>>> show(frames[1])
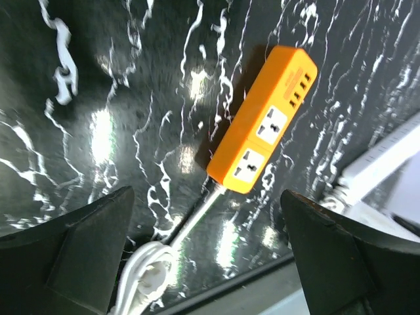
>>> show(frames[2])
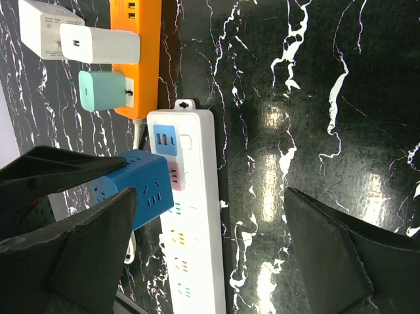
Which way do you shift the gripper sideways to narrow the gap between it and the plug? left
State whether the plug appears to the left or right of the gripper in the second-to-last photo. right
